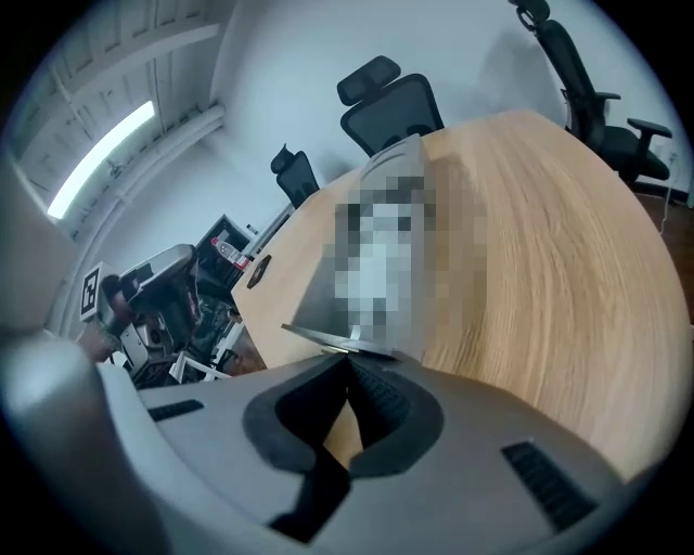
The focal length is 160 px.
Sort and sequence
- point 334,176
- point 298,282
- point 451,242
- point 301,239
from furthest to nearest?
point 334,176 > point 301,239 > point 298,282 > point 451,242

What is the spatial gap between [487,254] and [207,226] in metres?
3.198

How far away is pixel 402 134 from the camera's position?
27.42 inches

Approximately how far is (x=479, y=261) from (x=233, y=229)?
316.3 centimetres

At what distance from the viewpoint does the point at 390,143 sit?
0.743 metres

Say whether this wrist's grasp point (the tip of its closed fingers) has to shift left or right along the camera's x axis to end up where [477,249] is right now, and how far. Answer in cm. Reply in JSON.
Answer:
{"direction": "right", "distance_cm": 13.1}

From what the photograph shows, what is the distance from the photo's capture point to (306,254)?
1.285 feet

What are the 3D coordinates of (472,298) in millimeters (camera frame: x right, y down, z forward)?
(100, 20, 110)

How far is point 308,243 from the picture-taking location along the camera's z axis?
432 mm

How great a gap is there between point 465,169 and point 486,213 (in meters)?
0.130

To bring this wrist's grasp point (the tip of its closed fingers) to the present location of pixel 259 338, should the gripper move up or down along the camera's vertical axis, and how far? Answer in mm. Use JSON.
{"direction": "down", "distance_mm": 72}

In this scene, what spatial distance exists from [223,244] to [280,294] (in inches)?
21.89

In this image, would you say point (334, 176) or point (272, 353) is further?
point (334, 176)

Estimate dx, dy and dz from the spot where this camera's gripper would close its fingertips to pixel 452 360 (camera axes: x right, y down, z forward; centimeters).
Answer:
(8.1, 0.8, -1.1)

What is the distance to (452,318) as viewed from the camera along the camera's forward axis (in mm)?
113

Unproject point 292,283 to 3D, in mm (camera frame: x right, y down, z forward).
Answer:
(-116, 20, 335)

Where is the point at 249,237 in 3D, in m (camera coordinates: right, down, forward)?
(-1.689, -0.629, 2.573)

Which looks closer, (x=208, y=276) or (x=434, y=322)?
(x=434, y=322)

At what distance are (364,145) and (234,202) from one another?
2530mm

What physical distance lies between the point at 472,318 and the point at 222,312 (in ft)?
11.177

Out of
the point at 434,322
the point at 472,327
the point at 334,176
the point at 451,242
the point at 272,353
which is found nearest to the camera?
the point at 472,327

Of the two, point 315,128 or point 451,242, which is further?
point 315,128

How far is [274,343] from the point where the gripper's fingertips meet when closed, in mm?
184

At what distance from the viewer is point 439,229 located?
173 millimetres

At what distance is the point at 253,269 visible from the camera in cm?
71.2

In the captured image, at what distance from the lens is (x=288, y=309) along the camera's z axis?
0.278m

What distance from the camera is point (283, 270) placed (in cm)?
42.5
